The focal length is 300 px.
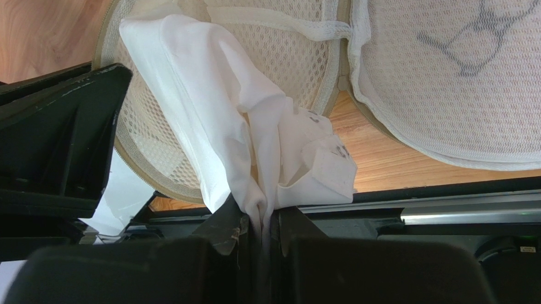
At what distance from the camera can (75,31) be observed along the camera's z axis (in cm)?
34.2

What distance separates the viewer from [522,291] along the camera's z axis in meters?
0.16

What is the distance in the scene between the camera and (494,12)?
0.14 meters

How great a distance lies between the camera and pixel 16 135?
0.13m

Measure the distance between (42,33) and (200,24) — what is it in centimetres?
41.1

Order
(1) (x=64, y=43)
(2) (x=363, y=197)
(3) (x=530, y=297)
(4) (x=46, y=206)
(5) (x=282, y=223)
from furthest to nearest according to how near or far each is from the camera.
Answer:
(1) (x=64, y=43)
(2) (x=363, y=197)
(3) (x=530, y=297)
(4) (x=46, y=206)
(5) (x=282, y=223)

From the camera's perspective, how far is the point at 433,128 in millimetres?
192

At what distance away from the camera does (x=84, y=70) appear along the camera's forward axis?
163mm

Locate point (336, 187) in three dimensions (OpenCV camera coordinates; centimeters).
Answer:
(2.3, 1.2, 10.3)

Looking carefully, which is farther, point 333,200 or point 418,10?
point 418,10

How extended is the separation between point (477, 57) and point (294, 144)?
12.5 cm

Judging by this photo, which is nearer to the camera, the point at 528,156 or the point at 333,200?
the point at 333,200

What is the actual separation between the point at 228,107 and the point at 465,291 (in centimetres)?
8.2

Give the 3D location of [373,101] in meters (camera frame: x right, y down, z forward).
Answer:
(0.069, -0.034, 0.201)

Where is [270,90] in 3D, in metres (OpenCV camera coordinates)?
(0.000, -0.021, 0.104)

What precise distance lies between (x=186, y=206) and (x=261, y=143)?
372mm

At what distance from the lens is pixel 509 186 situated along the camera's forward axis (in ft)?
0.62

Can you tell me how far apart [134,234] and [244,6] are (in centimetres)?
48.9

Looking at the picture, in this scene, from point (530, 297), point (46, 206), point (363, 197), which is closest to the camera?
point (46, 206)

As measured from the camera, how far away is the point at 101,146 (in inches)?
6.59

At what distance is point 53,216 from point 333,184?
0.14 meters

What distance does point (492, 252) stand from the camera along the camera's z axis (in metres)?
0.20

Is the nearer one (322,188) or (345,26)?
(322,188)
